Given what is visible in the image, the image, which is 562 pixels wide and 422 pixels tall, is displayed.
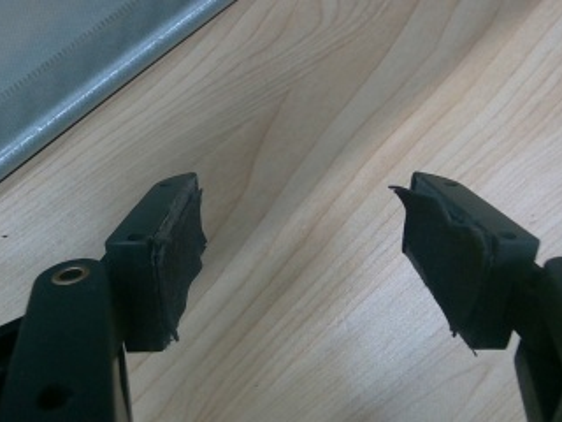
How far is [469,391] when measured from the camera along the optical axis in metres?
0.145

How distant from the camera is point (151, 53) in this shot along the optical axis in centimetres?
16.0

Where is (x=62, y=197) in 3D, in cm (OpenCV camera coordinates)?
(-9.0, -0.5, 15.5)

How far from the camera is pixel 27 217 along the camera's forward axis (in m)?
0.154

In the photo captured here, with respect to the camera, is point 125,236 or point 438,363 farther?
point 438,363

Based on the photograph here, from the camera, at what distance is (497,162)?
0.520ft

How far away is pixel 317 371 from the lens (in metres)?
0.146

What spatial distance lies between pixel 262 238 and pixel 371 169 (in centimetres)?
5.3

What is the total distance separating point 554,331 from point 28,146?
177 millimetres

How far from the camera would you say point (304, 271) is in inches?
5.96

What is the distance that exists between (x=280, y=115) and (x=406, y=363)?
0.111m

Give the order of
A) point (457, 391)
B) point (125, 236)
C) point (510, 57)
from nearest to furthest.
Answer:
point (125, 236), point (457, 391), point (510, 57)

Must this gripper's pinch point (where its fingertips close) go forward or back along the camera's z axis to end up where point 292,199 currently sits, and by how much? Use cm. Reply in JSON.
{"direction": "forward", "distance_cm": 4.8}

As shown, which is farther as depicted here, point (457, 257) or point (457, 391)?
point (457, 391)

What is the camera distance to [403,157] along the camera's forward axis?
15.9 cm

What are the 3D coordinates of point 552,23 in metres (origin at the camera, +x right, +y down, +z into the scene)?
(0.120, -0.083, 0.168)

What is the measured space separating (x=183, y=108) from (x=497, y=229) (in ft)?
0.420

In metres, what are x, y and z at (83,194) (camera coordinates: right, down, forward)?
(-0.081, -0.007, 0.155)

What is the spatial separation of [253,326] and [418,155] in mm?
97

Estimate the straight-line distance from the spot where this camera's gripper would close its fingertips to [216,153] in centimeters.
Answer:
6.2

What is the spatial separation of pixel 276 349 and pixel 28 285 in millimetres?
101

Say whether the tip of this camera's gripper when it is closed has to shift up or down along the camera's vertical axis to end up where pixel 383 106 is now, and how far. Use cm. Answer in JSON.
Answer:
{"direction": "up", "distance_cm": 4.0}

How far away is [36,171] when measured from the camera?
15.7 centimetres

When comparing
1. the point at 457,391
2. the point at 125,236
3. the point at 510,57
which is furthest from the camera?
the point at 510,57

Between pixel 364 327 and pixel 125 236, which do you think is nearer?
pixel 125 236

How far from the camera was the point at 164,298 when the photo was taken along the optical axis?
0.263ft

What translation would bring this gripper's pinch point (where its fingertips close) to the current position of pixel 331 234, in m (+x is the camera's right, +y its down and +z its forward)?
(0.016, 0.014, 0.046)
